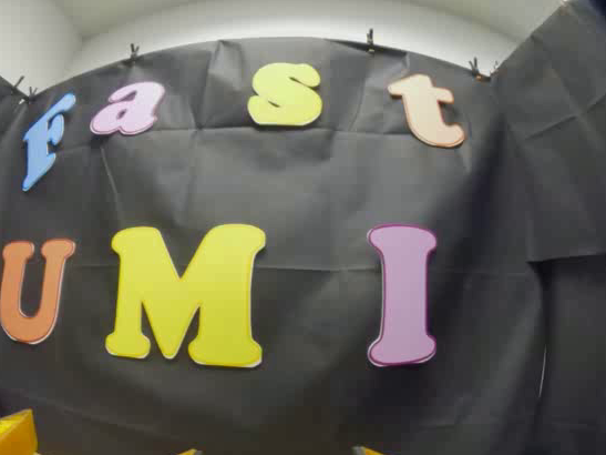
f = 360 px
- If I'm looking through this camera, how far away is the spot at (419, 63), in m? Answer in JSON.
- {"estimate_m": 1.060}
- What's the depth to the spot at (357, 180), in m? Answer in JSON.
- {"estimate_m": 0.848}
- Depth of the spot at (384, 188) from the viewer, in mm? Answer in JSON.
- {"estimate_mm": 845}
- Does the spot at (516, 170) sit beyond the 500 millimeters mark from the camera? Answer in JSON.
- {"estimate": true}
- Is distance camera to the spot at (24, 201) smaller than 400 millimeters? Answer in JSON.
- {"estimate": false}
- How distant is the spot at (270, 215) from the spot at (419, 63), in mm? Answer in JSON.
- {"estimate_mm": 800}
